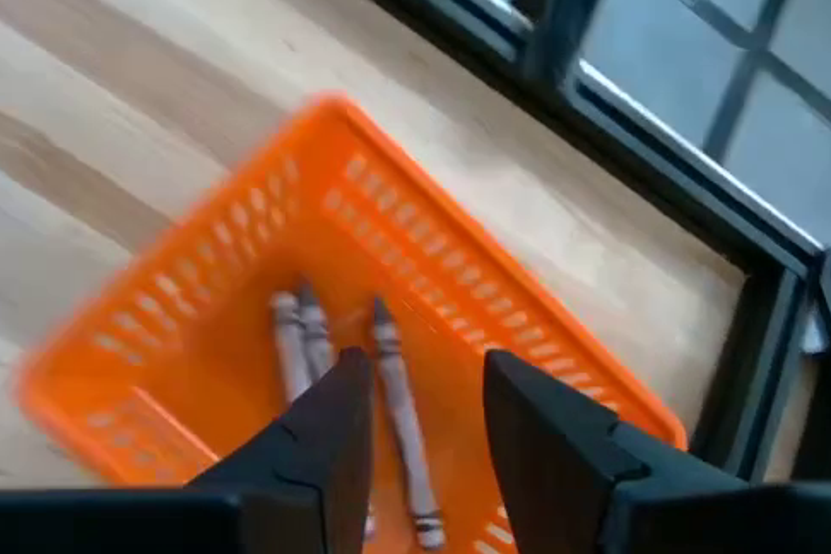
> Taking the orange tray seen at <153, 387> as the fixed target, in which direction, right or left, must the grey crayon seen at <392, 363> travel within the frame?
Left
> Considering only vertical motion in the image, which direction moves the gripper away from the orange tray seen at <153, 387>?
Up
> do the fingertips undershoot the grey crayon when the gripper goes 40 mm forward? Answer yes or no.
Yes
